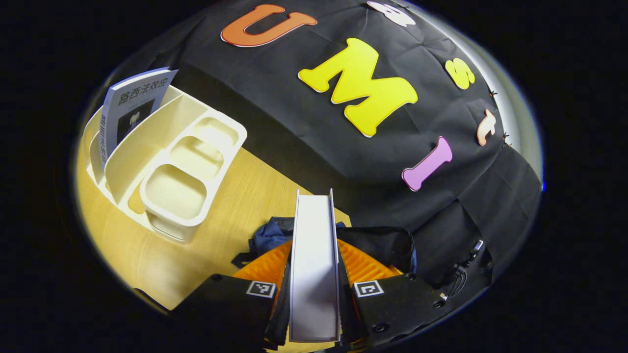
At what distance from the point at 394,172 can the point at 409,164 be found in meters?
0.080

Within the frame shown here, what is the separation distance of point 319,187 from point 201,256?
53.1 cm

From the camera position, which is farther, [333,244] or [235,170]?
[235,170]

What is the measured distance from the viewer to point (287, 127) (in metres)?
0.485

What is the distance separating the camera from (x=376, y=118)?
1.557 ft

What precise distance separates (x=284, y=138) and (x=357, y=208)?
0.509 meters

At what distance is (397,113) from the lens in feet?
1.490

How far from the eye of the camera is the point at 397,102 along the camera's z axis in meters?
0.429

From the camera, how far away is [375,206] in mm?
708

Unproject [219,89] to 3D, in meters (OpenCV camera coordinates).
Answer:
(-0.316, -0.342, 0.368)

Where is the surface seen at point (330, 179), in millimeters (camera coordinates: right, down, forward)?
(71, 2, 624)

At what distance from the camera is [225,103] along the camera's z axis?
40.5 centimetres

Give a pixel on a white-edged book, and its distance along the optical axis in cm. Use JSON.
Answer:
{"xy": [314, 264], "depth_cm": 9.7}

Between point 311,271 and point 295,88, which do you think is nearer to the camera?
point 311,271

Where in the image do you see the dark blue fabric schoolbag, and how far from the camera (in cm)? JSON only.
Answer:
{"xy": [274, 233], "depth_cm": 35.3}

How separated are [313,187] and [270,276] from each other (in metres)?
0.590

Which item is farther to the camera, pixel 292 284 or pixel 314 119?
pixel 314 119

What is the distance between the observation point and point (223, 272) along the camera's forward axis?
0.738 feet

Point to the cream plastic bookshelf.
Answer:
(167, 162)

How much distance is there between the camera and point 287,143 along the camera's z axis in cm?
52.4
